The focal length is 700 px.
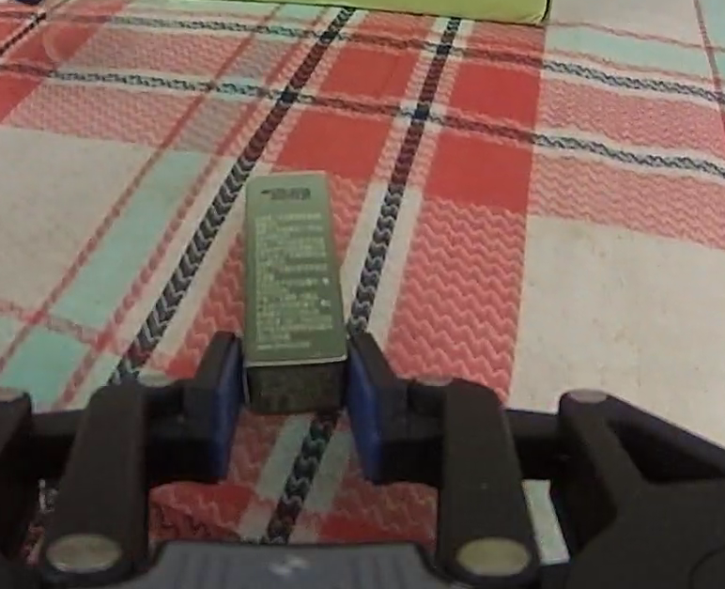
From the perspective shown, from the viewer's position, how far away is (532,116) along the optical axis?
0.813ft

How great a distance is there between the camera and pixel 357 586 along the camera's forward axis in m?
0.058

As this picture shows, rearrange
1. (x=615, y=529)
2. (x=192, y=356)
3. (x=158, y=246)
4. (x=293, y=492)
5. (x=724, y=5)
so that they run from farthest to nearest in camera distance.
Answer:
(x=724, y=5), (x=158, y=246), (x=192, y=356), (x=293, y=492), (x=615, y=529)

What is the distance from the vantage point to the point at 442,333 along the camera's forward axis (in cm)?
18.1

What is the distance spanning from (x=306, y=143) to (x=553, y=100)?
9.8cm

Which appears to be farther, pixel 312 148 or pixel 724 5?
pixel 724 5

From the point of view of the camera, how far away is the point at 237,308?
18.6 cm

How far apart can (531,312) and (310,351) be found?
77 mm

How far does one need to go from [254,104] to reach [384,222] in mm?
80

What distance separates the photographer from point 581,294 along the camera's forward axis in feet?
0.626

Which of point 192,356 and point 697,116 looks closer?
point 192,356

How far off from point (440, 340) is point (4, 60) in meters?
0.247

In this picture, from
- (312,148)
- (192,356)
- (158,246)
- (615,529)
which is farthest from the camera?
(312,148)

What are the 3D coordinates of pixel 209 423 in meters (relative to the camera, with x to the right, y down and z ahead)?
(-0.021, 0.019, 0.098)

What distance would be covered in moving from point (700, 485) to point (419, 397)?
0.157ft

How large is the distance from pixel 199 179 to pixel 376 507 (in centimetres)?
12.7

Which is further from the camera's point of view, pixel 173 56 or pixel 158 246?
pixel 173 56

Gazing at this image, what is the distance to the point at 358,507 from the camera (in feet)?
0.483

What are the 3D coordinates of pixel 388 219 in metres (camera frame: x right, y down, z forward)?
(0.008, -0.023, 0.210)

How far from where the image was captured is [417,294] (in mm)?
191

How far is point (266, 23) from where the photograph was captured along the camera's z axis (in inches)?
11.68

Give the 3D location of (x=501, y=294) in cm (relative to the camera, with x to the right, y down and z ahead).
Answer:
(3.8, 0.1, 19.1)

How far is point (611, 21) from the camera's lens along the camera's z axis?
0.299 metres
